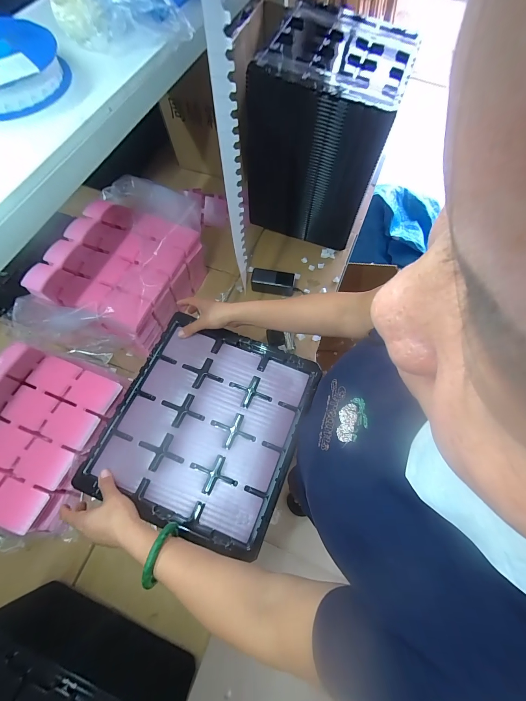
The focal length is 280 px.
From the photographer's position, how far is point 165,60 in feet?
1.864

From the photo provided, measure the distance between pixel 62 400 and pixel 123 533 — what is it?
13.85 inches

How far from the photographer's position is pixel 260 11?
2.459 feet

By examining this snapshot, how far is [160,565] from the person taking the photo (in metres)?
0.357

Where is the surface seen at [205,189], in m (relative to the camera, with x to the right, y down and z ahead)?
(-0.203, -0.577, 1.077)

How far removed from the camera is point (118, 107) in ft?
1.657

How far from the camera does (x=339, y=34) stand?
693 millimetres

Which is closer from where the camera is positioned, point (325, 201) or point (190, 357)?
point (190, 357)

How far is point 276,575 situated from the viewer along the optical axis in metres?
0.338

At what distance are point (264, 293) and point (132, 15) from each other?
565 mm

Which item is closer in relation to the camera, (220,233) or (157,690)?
(157,690)

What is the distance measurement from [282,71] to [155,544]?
914 millimetres

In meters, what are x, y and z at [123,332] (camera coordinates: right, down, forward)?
(-0.309, -0.038, 0.661)

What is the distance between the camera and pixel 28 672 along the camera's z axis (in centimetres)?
40.2

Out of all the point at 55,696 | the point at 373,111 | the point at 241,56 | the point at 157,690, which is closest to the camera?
the point at 55,696

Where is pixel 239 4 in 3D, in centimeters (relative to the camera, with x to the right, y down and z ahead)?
(-5.3, -85.4, 75.8)

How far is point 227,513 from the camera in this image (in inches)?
18.45

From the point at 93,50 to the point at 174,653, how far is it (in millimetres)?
1088

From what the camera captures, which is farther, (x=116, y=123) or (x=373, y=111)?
(x=373, y=111)

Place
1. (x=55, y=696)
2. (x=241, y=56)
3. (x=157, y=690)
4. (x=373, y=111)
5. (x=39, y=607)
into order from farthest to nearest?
(x=241, y=56) > (x=373, y=111) > (x=39, y=607) > (x=157, y=690) > (x=55, y=696)

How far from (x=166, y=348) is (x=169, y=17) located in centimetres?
56.6

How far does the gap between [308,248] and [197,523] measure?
32.35 inches

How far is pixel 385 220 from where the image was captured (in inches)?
57.32
